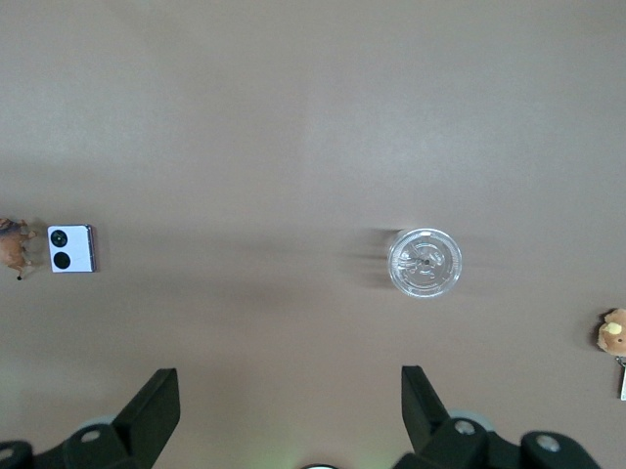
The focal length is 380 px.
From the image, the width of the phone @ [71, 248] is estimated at 81 millimetres.
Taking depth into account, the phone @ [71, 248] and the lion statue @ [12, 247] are 106 millimetres apart.
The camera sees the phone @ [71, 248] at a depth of 670 millimetres.
